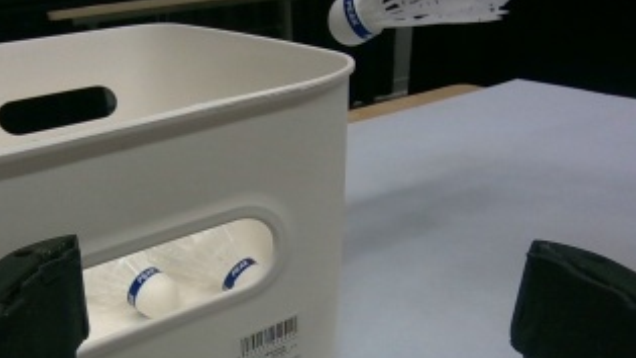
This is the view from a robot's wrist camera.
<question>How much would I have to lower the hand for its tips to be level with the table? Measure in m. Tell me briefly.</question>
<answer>The drop is 0.111 m.</answer>
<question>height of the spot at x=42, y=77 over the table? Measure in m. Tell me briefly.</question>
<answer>Its height is 0.124 m.</answer>
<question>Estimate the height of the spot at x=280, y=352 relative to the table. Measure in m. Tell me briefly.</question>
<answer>Its height is 0.046 m.</answer>
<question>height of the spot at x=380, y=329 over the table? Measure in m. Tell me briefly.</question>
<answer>Its height is 0.000 m.</answer>
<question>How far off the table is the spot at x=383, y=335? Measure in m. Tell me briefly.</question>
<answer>It's 0.000 m up.</answer>
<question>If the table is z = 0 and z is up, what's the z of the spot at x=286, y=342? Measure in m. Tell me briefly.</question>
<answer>It's 0.050 m up.</answer>
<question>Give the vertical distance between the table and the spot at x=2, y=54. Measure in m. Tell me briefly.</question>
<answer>It's 0.143 m up.</answer>
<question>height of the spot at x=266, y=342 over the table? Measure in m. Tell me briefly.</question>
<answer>It's 0.055 m up.</answer>
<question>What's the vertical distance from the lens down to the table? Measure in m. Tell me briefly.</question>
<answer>It's 0.178 m up.</answer>
